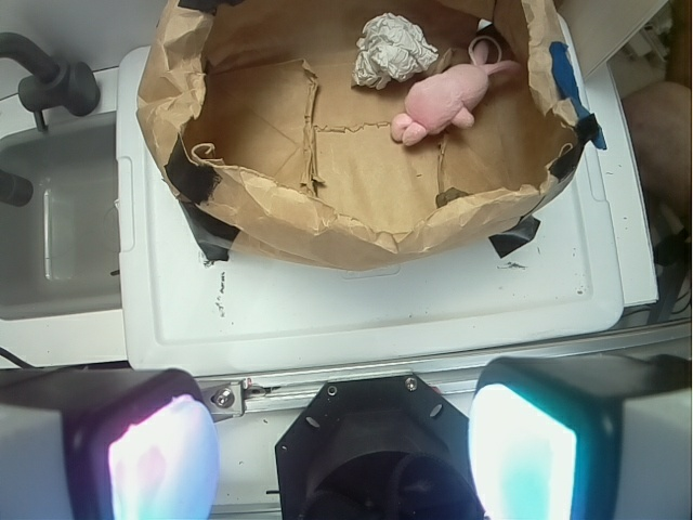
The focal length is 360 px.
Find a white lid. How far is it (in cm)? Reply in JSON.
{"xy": [357, 308], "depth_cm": 28.7}
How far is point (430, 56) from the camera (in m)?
0.27
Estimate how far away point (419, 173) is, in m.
0.29
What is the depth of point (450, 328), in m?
0.28
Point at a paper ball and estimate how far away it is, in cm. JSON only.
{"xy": [392, 49], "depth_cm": 25.8}
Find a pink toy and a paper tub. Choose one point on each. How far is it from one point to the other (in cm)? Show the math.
Pink toy: at (445, 100), depth ≈ 25.4 cm
Paper tub: at (324, 233), depth ≈ 16.7 cm
Gap in the image plane ≈ 13.6 cm
Depth gap = 25.4 - 16.7 = 8.7 cm
Total distance = sqrt(gap in the image plane^2 + depth gap^2) = sqrt(13.6^2 + 8.7^2) = 16.1 cm
